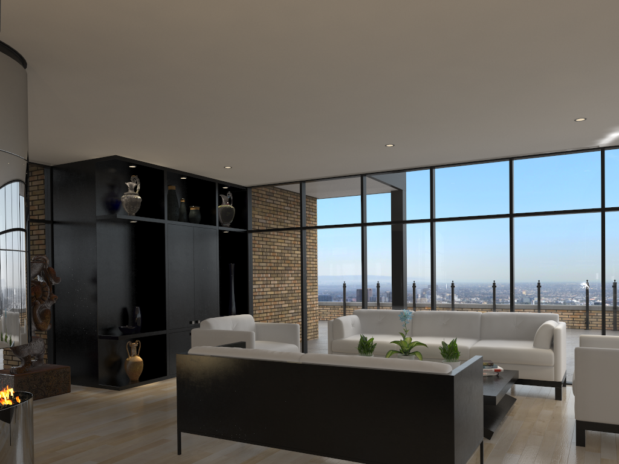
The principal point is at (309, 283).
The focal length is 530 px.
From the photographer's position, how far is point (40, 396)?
19.1 ft

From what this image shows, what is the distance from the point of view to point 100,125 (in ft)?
16.4

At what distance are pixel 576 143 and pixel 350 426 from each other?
4459 mm

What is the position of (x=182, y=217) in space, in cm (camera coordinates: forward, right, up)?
(736, -176, 91)

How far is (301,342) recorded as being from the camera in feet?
26.2

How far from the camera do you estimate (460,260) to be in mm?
6888

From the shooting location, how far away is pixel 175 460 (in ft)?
12.5

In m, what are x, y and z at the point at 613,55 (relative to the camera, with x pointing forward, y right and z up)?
(3.51, 2.00, 1.50)

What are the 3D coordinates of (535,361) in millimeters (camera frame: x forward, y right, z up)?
(5563, 2360, -819)

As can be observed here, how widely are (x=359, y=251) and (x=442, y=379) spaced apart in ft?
15.4

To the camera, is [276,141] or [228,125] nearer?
[228,125]

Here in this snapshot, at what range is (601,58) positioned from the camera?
3552 mm

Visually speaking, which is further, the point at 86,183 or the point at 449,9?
the point at 86,183

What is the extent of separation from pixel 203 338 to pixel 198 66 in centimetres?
301

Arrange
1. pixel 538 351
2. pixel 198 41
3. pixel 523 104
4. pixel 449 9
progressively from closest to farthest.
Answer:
pixel 449 9, pixel 198 41, pixel 523 104, pixel 538 351

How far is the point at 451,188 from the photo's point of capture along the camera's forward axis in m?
6.93

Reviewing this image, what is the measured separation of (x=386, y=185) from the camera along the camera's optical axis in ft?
24.1

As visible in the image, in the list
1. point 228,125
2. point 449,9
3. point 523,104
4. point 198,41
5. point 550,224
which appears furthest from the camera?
point 550,224

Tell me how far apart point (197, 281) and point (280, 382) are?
419 centimetres

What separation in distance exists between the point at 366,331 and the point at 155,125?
12.2 ft

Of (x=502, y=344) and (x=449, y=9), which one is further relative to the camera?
(x=502, y=344)

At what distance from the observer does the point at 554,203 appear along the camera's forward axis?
250 inches

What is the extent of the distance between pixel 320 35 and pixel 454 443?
2.48 metres
